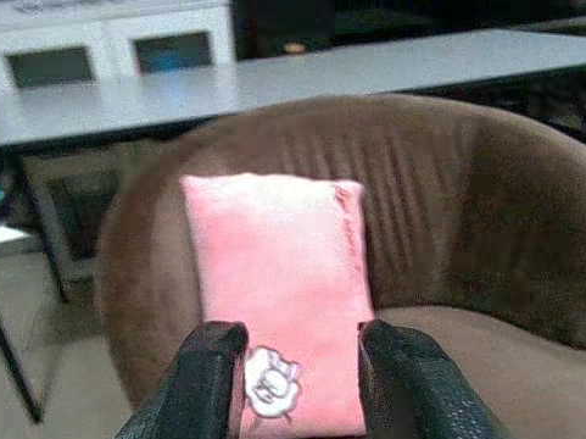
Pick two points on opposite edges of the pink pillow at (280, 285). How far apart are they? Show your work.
Actual size ≈ 36.3 cm
Opposite edges: (271, 176), (294, 438)
Size in the image = √((294 − 271)² + (438 − 176)²) = 263 px
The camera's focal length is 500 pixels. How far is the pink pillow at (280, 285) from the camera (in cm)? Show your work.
Distance = focal length × actual size / size in the image = 500 × 36.3 / 263 = 69.0 cm
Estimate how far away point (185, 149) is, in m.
0.81
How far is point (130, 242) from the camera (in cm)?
67.8
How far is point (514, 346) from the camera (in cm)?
81.2
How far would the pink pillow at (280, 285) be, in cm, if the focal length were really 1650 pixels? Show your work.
Distance = focal length × actual size / size in the image = 1650 × 36.3 / 263 = 227.7 cm
